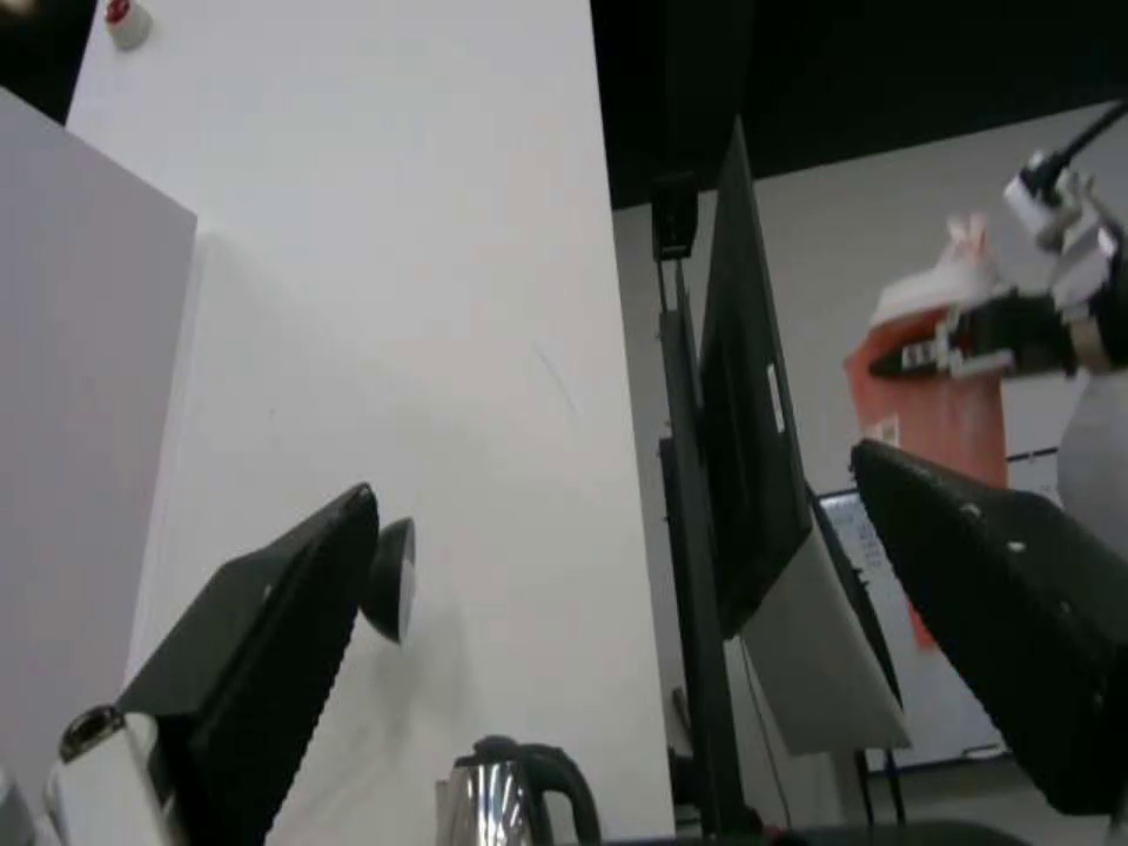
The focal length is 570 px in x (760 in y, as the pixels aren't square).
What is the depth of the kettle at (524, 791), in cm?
72.6
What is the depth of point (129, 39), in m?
1.265
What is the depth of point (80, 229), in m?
0.885
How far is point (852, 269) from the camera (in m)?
3.103
